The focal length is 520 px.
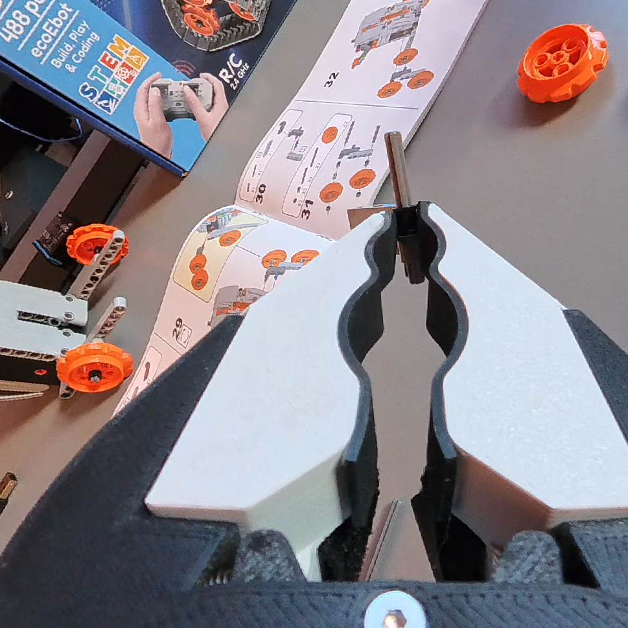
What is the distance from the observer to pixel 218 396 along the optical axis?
0.085 metres

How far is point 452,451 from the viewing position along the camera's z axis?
71 millimetres

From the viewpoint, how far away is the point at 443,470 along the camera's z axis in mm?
74

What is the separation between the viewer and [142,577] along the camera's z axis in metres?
0.065

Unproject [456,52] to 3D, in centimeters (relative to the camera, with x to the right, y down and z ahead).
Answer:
(8.0, -14.5, 26.5)

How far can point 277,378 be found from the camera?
87 millimetres

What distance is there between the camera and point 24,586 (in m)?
0.068

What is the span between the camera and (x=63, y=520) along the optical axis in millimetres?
73

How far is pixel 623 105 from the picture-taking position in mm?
188

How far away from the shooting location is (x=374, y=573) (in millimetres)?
203
